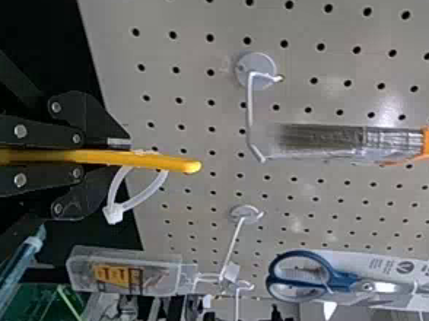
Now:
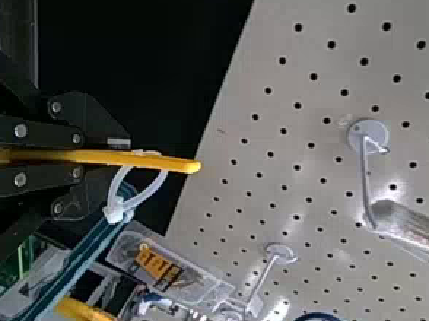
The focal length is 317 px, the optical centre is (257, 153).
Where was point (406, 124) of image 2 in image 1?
[284, 43]
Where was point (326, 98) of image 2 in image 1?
[196, 51]
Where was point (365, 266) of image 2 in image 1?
[326, 194]
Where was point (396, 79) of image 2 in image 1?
[249, 2]
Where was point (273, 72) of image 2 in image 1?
[134, 46]
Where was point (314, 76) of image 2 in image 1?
[173, 34]
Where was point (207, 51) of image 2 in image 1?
[71, 53]
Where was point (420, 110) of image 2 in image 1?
[289, 23]
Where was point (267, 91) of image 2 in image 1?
[141, 68]
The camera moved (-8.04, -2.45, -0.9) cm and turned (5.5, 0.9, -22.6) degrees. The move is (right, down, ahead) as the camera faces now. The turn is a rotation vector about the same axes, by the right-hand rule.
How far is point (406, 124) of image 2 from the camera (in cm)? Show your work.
In image 1: (284, 43)
Lens distortion: small
Without the rotation = (284, 43) rotated by (-5.5, -0.9, 22.6) degrees = (312, 93)
Disparity in x = 312 − 406 = -94 px
Pixels from centre = 312 − 257 = 55 px
Depth = (focal length × move right − pixels from centre × move ahead) / disparity = (317 × (-8.04) − 55 × (-0.9)) / (-94) = (-2548.68 − (-49.5)) / (-94) = -2499.18 / (-94) = 26.6 cm
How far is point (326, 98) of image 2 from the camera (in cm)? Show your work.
In image 1: (196, 51)
Lens distortion: small
Without the rotation = (196, 51) rotated by (-5.5, -0.9, 22.6) degrees = (230, 67)
Disparity in x = 230 − 326 = -96 px
Pixels from centre = 230 − 257 = -27 px
Depth = (focal length × move right − pixels from centre × move ahead) / disparity = (317 × (-8.04) − (-27) × (-0.9)) / (-96) = (-2548.68 − 24.3) / (-96) = -2572.98 / (-96) = 26.8 cm
